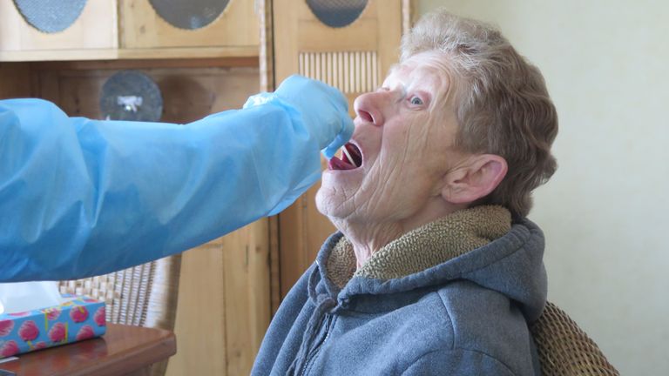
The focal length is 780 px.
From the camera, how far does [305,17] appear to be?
2.62 m

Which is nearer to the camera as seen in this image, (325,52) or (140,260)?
(140,260)

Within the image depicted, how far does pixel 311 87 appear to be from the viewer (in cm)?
106

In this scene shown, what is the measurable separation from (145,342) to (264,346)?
7.7 inches

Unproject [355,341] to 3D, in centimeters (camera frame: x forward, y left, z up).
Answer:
(107, -3, -21)

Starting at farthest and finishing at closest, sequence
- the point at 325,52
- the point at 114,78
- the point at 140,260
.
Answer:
the point at 114,78 > the point at 325,52 > the point at 140,260

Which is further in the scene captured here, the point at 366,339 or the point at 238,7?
the point at 238,7

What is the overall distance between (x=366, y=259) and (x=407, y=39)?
0.38 metres

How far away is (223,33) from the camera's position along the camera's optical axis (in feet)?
9.27

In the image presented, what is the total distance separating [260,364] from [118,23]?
75.0 inches

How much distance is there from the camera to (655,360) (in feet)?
8.92

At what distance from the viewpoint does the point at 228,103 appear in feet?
10.8

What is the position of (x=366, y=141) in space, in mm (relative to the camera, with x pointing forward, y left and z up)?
(1252, -51, 74)

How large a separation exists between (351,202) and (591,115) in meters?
1.77

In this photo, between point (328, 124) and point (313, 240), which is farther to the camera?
point (313, 240)

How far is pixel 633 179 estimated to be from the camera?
2.70 metres

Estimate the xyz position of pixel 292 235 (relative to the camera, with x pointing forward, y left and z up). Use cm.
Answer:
(276, 15, -17)

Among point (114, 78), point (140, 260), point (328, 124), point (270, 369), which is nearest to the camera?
point (140, 260)

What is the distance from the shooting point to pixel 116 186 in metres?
0.79

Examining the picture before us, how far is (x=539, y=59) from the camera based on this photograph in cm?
280

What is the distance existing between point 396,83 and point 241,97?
6.73ft

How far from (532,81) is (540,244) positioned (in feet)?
0.86

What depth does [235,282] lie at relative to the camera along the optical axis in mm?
2834
